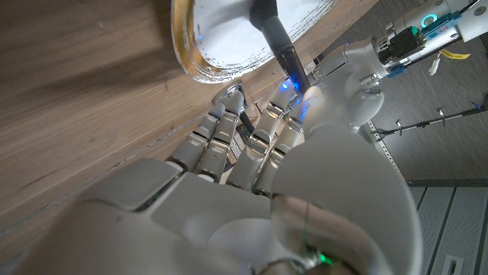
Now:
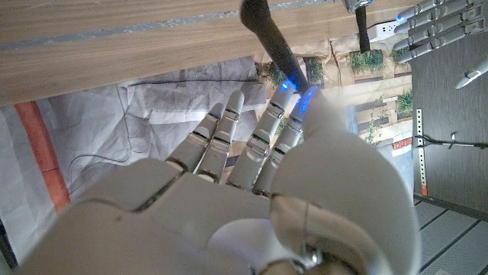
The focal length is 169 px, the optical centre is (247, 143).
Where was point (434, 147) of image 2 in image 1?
[389, 137]
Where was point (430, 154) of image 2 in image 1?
[389, 144]
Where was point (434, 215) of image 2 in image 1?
[418, 196]
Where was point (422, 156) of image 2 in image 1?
[384, 148]
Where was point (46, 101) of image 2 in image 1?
out of view
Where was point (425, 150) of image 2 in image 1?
[384, 141]
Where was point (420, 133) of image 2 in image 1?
[374, 129]
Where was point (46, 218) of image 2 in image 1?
out of view
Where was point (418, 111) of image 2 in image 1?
hidden
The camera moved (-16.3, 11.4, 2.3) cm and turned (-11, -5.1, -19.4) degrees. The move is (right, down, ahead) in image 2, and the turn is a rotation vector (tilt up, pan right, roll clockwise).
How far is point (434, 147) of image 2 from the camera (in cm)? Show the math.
In image 1: (389, 137)
Lens distortion: small
With the camera's turn undone = (389, 137) rotated by (11, 5.1, 19.4) degrees = (415, 157)
Parallax in x = 415 - 434 = -19 px
Pixels from centre = 415 - 247 = 168 px
Depth = (focal length × move right - pixels from centre × move ahead) / parallax = (169 × (-16.3) - 168 × 2.3) / (-19) = (-2754.7 - 386.4) / (-19) = -3141.1 / (-19) = 165.3 cm
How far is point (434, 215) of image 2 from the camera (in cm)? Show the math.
In image 1: (418, 196)
Lens distortion: small, but non-square pixels can throw off triangulation
Estimated depth ≈ 172.0 cm
